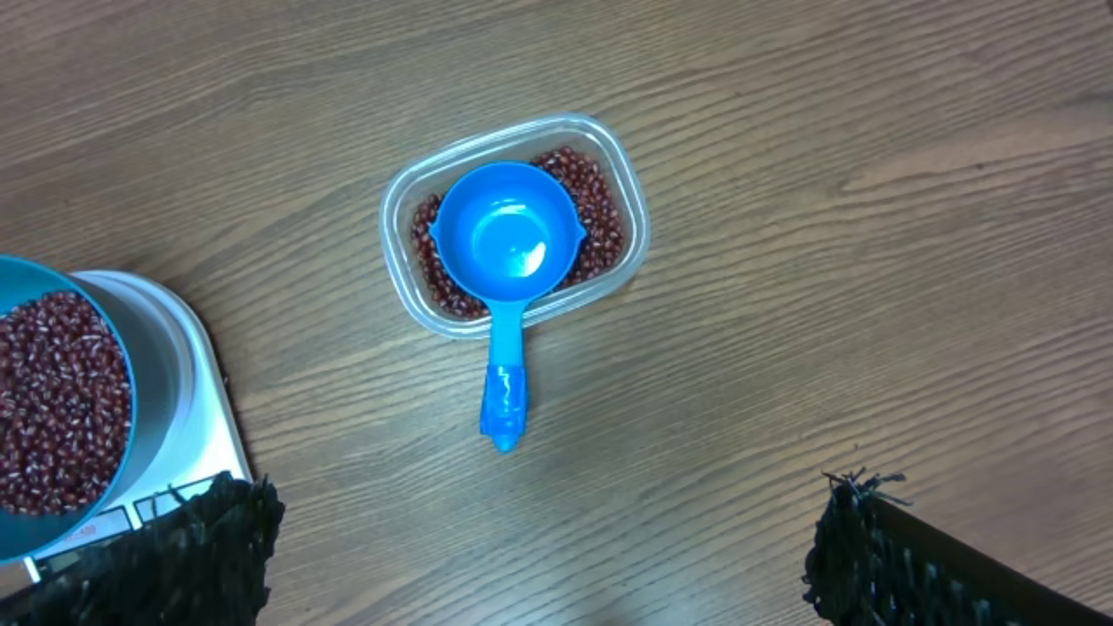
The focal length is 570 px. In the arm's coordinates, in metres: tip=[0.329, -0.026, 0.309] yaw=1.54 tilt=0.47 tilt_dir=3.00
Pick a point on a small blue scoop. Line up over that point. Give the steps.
Small blue scoop: at (508, 232)
Spot straight below the gripper: (530, 386)
Offset right in the picture ≈ -0.015 m
Offset up in the picture ≈ 0.099 m
Picture right, in the arm's axes = (cos(yaw), sin(yaw)) = (cos(1.54), sin(1.54)) = (0.031, 1.000)
Picture up, in the arm's axes = (-sin(yaw), cos(yaw)) = (-1.000, 0.031)
Move = offset right × picture right + offset up × picture up = -0.015 × (0.031, 1.000) + 0.099 × (-1.000, 0.031) = (-0.099, -0.012) m
Goal = tip + move = (0.329, -0.026) + (-0.099, -0.012) = (0.230, -0.038) m
Length of the move = √((-0.099)² + (-0.012)²) = 0.100 m
Lined up to begin with (within 0.02 m)? 0.100 ≥ 0.02, so no
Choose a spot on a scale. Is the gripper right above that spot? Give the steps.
Scale: at (202, 449)
Spot straight below the gripper: (530, 386)
Offset right in the picture ≈ -0.221 m
Offset up in the picture ≈ -0.050 m
Picture right, in the arm's axes = (cos(yaw), sin(yaw)) = (cos(1.54), sin(1.54)) = (0.031, 1.000)
Picture up, in the arm's axes = (-sin(yaw), cos(yaw)) = (-1.000, 0.031)
Move = offset right × picture right + offset up × picture up = -0.221 × (0.031, 1.000) + (-0.050) × (-1.000, 0.031) = (0.043, -0.223) m
Goal = tip + move = (0.329, -0.026) + (0.043, -0.223) = (0.372, -0.249) m
Length of the move = √(0.043² + (-0.223)²) = 0.227 m
Lined up (within 0.02 m)? 0.227 ≥ 0.02, so no
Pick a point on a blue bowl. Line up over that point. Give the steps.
Blue bowl: at (32, 532)
Spot straight below the gripper: (530, 386)
Offset right in the picture ≈ -0.283 m
Offset up in the picture ≈ -0.085 m
Picture right, in the arm's axes = (cos(yaw), sin(yaw)) = (cos(1.54), sin(1.54)) = (0.031, 1.000)
Picture up, in the arm's axes = (-sin(yaw), cos(yaw)) = (-1.000, 0.031)
Move = offset right × picture right + offset up × picture up = -0.283 × (0.031, 1.000) + (-0.085) × (-1.000, 0.031) = (0.076, -0.286) m
Goal = tip + move = (0.329, -0.026) + (0.076, -0.286) = (0.405, -0.312) m
Length of the move = √(0.076² + (-0.286)²) = 0.296 m
Lined up to begin with (within 0.02 m)? 0.296 ≥ 0.02, so no
